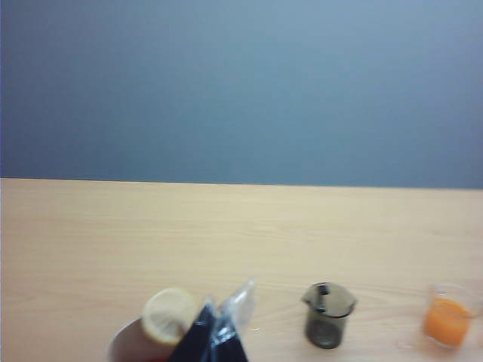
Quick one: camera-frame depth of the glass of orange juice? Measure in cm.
43.0
